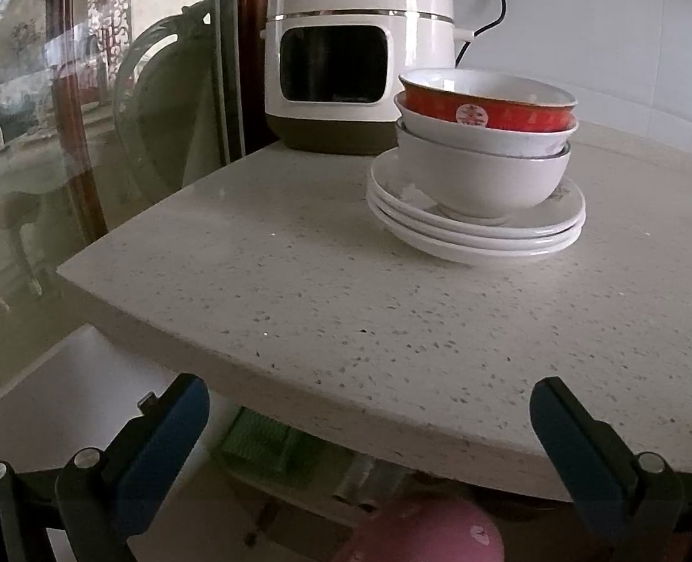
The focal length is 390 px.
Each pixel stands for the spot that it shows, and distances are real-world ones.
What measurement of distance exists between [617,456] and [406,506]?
30.2 cm

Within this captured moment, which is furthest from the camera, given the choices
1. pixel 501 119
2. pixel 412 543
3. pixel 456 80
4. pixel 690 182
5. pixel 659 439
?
pixel 690 182

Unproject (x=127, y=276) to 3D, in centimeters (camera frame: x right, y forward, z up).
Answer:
(-13.8, 21.4, 0.1)

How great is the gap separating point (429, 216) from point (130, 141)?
18.19 inches

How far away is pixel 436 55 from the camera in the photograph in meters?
0.35

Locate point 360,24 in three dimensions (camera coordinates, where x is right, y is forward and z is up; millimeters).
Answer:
(10, 307, 245)

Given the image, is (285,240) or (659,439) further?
(285,240)

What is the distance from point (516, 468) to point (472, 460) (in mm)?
18

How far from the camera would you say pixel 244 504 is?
1.915 feet

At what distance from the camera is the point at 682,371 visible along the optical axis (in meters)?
0.13

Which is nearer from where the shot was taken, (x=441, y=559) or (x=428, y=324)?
(x=428, y=324)

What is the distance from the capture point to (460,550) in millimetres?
254

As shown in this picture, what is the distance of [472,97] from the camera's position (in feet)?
0.51

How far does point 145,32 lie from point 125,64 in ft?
0.19

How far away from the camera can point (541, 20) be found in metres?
0.45

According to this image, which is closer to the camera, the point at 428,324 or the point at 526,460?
the point at 526,460

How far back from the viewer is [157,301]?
19.5 cm

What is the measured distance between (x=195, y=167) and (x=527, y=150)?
1.884ft

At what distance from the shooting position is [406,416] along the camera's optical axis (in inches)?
5.30

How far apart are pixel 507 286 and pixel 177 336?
0.17 m

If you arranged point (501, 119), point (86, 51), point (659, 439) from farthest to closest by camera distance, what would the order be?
point (86, 51) > point (501, 119) > point (659, 439)

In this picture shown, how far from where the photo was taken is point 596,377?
0.14 meters

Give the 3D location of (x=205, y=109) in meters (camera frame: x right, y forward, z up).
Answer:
(-0.245, 0.580, 0.289)
